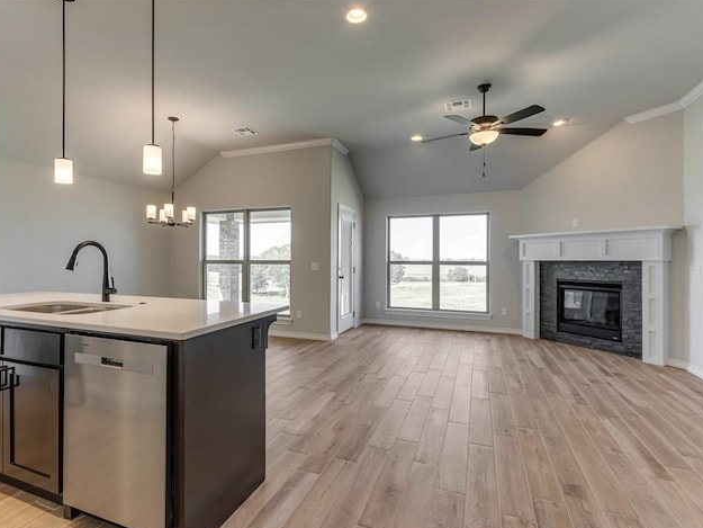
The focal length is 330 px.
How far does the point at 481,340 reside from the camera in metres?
5.49

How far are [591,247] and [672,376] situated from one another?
1.86 m

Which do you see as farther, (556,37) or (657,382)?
(657,382)

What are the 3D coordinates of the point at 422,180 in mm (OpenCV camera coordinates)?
(1327, -1559, 6236)

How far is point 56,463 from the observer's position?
1.60m

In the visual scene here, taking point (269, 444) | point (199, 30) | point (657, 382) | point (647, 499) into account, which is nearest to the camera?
point (647, 499)

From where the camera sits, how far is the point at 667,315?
416 centimetres

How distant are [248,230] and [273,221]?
1.89 ft

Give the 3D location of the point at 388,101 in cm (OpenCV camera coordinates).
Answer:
(45, -197, 405)

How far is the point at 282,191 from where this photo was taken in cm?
570

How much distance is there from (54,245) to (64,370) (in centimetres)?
463

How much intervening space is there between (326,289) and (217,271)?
2496mm

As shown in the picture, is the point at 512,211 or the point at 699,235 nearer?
the point at 699,235

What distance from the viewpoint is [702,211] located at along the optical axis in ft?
12.3

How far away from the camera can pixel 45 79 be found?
3667 mm

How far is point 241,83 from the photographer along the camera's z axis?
365 cm

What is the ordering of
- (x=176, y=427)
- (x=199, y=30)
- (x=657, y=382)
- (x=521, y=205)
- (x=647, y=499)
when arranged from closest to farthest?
(x=176, y=427) → (x=647, y=499) → (x=199, y=30) → (x=657, y=382) → (x=521, y=205)

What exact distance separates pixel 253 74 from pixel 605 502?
4.36 m

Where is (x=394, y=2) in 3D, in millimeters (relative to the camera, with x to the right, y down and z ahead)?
(316, -1936, 2473)

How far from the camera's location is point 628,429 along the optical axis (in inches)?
99.7

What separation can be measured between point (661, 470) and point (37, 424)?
3526mm

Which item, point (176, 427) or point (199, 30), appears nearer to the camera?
point (176, 427)

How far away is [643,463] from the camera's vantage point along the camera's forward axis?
6.89ft
